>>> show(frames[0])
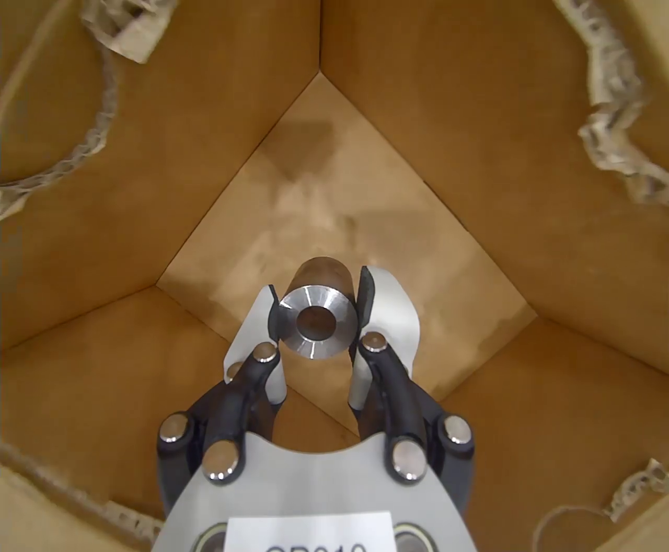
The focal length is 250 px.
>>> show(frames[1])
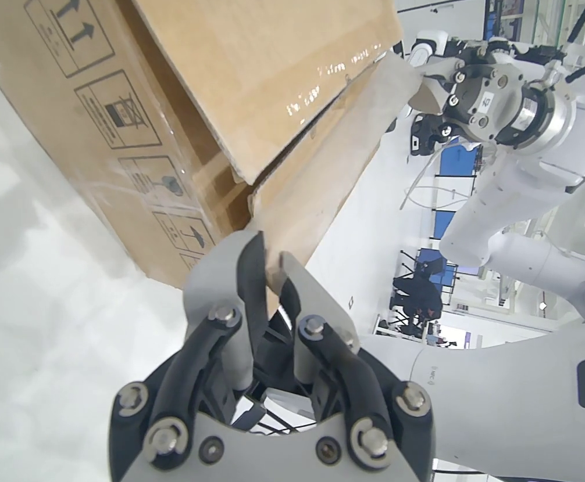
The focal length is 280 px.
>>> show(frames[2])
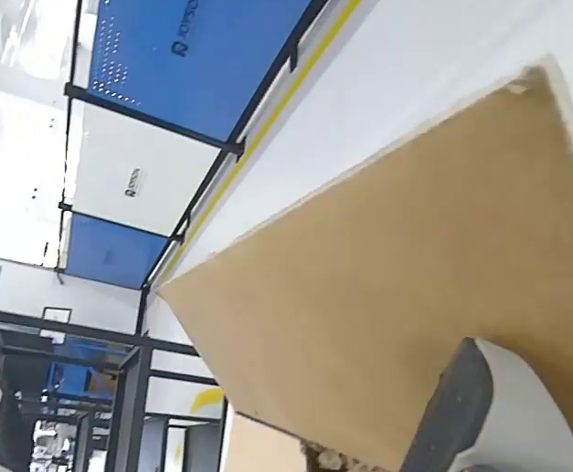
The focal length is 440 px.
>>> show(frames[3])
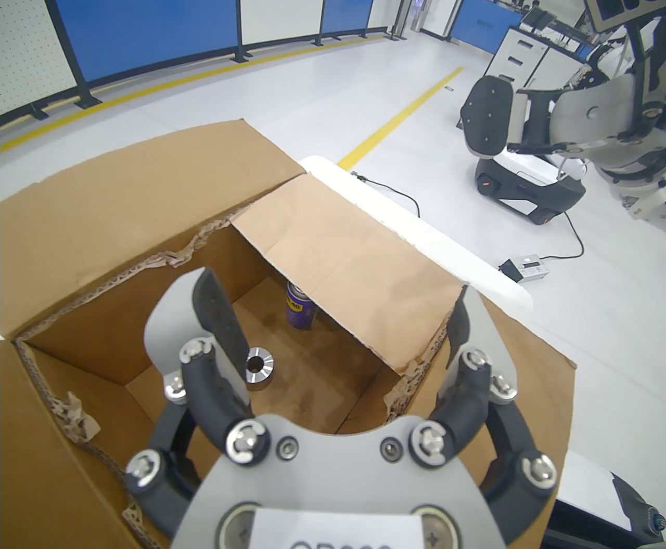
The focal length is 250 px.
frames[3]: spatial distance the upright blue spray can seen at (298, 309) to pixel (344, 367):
11.1 centimetres
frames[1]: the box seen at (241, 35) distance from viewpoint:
12.6 centimetres
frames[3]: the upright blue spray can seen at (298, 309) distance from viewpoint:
30.2 centimetres
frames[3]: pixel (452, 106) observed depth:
274.4 centimetres
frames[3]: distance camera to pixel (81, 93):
147.4 centimetres
